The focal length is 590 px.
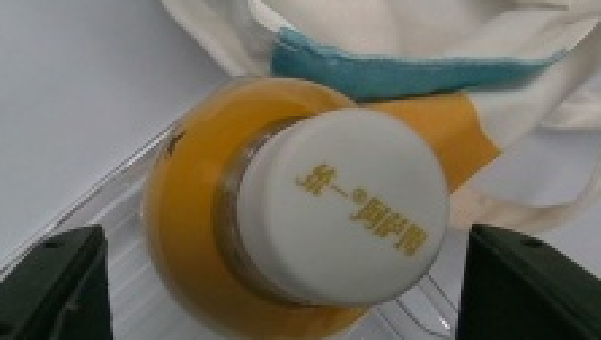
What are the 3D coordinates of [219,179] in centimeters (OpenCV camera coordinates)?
(-1.5, 0.2, 10.7)

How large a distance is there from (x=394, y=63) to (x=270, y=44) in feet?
0.115

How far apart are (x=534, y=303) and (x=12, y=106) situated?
0.214 metres

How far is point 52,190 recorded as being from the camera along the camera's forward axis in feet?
0.758

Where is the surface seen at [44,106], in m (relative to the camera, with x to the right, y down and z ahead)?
(-0.106, -0.026, 0.233)

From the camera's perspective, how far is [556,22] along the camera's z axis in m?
0.209

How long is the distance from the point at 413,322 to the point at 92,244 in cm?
20.6

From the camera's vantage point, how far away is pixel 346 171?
0.088 metres

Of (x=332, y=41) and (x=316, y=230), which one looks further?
(x=332, y=41)

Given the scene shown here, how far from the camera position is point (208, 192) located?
0.369ft

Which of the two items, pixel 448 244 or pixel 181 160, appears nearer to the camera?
pixel 181 160

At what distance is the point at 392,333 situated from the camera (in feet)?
0.876

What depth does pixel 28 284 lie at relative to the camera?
0.075 meters

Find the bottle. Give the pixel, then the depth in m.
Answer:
[292,230], 0.086 m

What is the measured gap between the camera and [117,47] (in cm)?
24.4

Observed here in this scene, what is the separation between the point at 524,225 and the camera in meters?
0.222

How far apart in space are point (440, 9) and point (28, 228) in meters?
0.208
